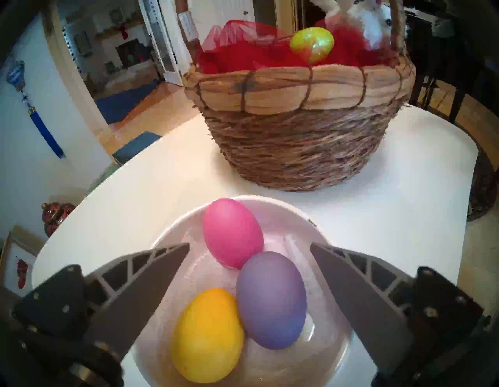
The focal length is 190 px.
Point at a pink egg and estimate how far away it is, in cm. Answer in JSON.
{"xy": [232, 232], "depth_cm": 12.3}
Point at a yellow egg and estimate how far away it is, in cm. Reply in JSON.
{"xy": [208, 334], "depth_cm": 8.9}
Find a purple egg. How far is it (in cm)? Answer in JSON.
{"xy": [272, 300], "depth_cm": 9.6}
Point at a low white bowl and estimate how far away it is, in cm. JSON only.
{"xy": [280, 238], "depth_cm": 15.4}
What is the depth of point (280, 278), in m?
0.102
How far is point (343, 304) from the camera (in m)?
0.079
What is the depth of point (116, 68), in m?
3.974
